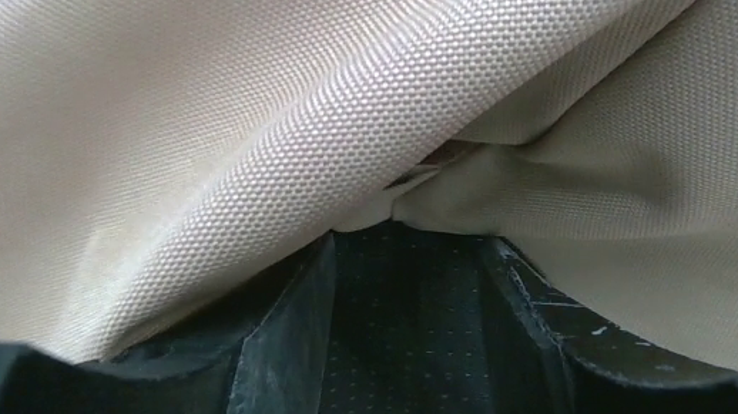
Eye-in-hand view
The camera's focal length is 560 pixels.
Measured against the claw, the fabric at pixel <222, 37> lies left.
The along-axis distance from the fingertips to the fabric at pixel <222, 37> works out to 1.1cm.
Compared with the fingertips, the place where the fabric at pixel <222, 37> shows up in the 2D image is higher.
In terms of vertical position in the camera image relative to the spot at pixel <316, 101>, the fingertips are further down.
